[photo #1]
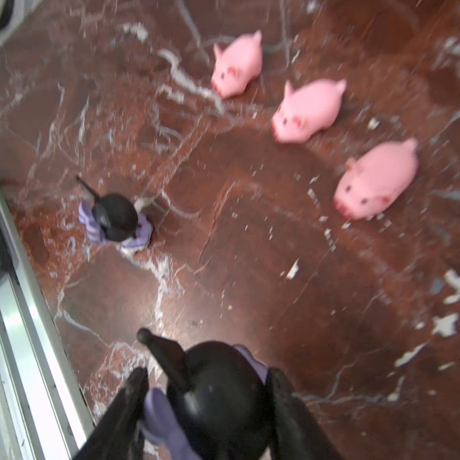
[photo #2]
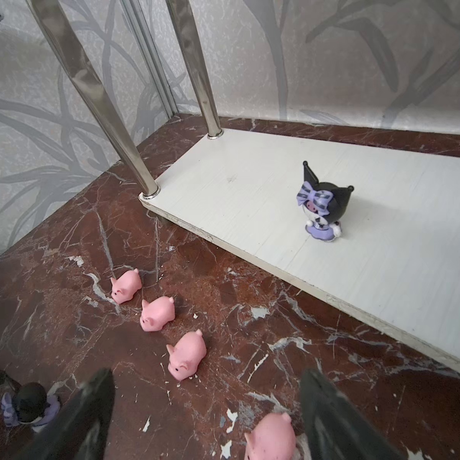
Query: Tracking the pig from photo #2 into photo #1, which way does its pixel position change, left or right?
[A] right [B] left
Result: A
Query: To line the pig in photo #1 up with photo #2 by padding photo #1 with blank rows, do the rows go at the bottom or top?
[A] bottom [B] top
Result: B
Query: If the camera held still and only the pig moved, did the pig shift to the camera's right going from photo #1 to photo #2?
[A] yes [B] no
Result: B
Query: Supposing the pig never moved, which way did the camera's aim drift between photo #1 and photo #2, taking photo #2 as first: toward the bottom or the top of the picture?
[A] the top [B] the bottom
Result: B
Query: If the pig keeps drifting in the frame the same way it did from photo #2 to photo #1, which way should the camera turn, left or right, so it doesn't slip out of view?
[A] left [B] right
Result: B
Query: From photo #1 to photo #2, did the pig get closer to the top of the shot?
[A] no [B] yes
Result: A
